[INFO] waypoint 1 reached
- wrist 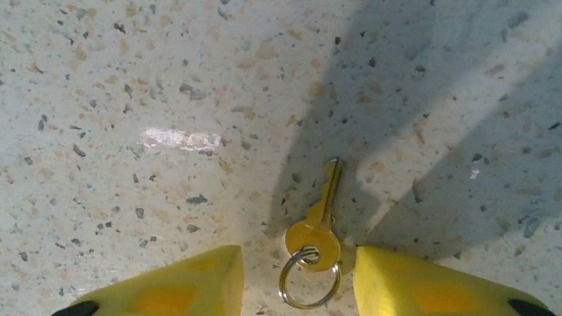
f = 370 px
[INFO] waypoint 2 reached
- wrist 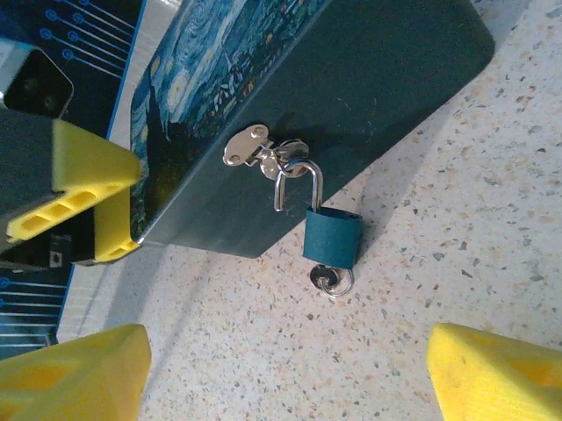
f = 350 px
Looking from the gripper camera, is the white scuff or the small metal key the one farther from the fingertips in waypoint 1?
The white scuff
